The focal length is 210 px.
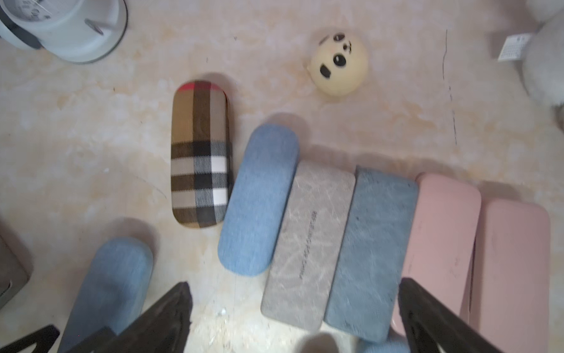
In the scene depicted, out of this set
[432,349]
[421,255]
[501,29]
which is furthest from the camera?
[501,29]

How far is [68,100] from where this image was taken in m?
0.310

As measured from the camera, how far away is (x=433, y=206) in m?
0.230

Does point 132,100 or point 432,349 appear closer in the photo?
point 432,349

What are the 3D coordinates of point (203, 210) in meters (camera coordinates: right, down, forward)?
(-0.085, 0.034, 0.238)

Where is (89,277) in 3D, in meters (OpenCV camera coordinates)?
(-0.207, 0.102, 0.240)

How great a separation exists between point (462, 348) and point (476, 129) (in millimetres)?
307

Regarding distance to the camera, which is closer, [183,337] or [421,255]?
[183,337]

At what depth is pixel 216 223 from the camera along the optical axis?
0.243 metres

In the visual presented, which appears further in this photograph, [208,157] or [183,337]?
[208,157]

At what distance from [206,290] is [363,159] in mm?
247

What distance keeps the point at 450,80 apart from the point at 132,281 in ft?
1.490

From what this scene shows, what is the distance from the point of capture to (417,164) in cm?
26.6

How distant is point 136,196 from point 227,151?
0.137 m

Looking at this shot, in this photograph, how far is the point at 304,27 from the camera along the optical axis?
0.304 metres

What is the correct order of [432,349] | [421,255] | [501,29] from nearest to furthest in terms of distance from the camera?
[432,349] → [421,255] → [501,29]

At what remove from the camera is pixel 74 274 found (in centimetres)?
27.6

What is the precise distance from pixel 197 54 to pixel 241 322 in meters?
0.334

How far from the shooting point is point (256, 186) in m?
0.237

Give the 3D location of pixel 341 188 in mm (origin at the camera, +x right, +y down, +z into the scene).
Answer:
(67, 13, 234)

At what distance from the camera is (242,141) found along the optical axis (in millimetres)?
286

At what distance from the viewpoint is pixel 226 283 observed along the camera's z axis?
0.261 meters

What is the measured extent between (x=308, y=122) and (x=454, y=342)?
24.9cm
